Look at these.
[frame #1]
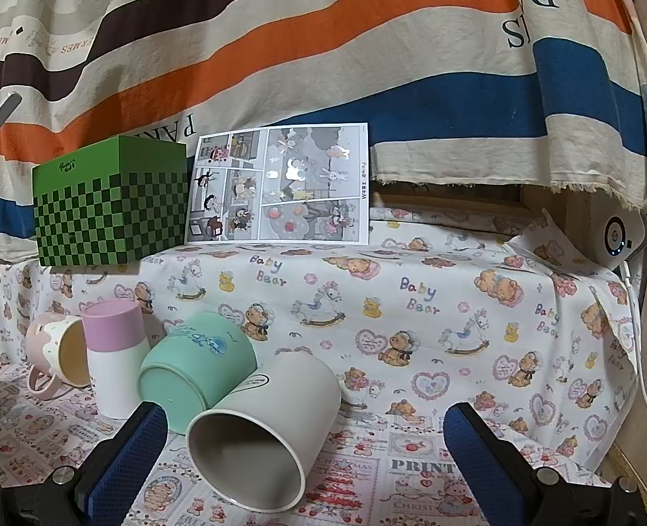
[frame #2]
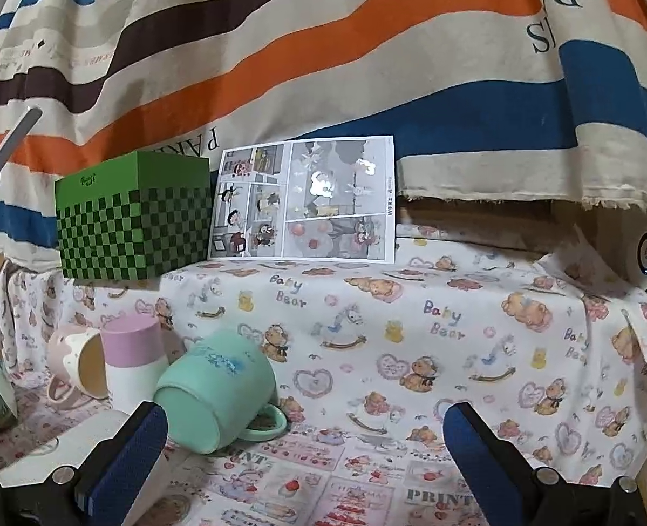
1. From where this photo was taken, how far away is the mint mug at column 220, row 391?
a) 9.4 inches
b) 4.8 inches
a
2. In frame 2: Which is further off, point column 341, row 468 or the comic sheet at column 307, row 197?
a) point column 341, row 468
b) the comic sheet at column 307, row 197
b
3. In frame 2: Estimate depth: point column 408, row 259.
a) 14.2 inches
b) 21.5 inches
a
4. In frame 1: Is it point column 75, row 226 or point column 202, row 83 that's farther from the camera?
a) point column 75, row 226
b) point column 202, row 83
b
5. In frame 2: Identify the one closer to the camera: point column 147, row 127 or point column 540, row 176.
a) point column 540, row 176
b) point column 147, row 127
a
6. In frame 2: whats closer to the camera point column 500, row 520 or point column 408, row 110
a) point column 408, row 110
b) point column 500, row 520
b
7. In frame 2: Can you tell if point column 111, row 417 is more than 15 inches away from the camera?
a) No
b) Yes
a
